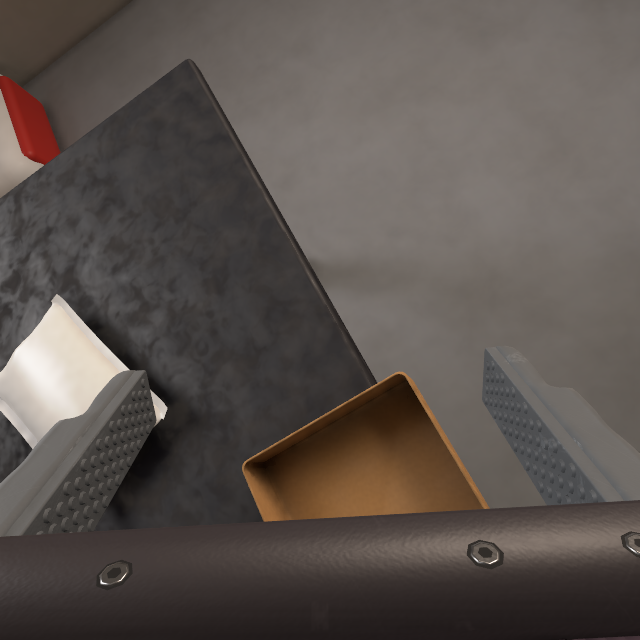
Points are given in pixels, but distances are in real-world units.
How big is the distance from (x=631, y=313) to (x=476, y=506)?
0.919 m

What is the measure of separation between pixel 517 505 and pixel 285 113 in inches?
54.43

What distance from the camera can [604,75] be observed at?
1.352 metres

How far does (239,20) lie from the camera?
5.968 feet

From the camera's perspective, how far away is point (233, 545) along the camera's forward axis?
0.070 m

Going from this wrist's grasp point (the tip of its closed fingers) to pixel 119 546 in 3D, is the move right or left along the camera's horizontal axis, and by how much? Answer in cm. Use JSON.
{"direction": "left", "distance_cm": 2.8}

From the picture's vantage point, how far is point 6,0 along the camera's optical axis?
72.00 inches

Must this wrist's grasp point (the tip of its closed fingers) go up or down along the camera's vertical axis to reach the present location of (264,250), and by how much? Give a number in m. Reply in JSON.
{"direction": "up", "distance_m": 0.121}

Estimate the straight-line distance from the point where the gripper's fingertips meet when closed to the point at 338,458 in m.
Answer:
0.449

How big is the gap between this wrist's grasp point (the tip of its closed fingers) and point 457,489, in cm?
43.9

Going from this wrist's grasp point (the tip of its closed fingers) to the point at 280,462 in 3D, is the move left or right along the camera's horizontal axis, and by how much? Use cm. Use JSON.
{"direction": "left", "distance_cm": 4.8}

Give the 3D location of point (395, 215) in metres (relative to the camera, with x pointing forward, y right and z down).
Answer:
(1.444, 0.225, -0.311)

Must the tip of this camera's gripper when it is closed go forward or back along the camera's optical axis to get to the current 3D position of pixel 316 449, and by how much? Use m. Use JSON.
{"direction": "forward", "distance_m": 0.434}

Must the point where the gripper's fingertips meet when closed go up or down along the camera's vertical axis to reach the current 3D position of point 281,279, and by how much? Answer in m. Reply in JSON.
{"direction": "up", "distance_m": 0.078}

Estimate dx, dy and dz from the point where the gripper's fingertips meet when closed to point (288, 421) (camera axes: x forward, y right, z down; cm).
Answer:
(45.8, -3.9, 10.8)

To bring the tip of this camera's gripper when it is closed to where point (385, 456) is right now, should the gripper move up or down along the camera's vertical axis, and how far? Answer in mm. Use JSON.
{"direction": "down", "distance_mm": 139}

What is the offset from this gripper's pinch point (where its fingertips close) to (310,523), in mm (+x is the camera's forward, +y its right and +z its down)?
(-90, 0, 9)

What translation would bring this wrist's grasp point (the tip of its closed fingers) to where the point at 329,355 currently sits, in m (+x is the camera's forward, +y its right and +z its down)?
(0.462, 0.014, 0.024)

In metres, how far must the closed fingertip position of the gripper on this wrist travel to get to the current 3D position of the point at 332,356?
0.461

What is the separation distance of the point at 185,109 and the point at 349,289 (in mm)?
751
